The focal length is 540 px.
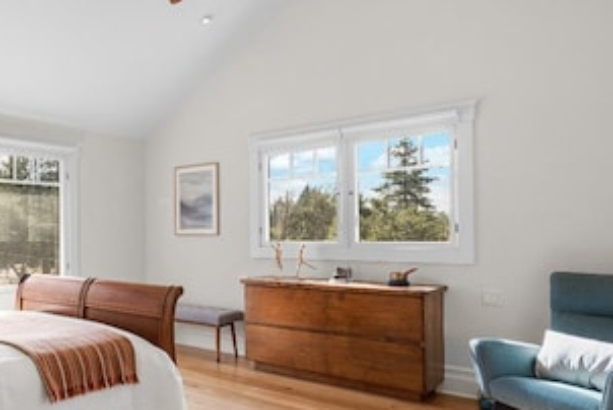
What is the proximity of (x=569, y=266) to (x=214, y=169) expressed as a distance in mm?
3011

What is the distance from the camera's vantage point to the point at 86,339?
241 cm

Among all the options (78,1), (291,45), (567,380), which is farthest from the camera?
(291,45)

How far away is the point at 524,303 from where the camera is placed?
4029mm

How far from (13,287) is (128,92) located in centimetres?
215

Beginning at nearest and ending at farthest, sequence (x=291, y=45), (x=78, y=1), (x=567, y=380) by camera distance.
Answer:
(x=567, y=380) → (x=78, y=1) → (x=291, y=45)

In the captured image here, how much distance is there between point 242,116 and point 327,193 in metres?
1.16

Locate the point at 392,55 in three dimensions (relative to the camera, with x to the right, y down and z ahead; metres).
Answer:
(0.59, -1.14, 4.53)

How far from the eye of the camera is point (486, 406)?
3735mm

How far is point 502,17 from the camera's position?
13.7ft

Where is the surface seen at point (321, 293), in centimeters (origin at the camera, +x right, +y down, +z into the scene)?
(7, 68, 418)

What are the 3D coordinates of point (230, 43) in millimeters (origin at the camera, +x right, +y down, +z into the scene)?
(-760, -1502, 5139)

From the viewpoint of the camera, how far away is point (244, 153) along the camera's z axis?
5.17m

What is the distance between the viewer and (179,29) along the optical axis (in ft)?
15.0

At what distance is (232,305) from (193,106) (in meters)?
2.06

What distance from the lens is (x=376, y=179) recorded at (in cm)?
459

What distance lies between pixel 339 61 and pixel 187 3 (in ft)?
4.40

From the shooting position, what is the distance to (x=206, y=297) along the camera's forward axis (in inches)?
210

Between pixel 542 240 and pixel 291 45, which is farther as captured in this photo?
pixel 291 45

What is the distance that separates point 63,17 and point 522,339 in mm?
3953

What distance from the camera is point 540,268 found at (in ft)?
13.1

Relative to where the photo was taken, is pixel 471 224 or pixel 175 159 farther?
pixel 175 159

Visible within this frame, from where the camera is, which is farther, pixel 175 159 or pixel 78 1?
pixel 175 159
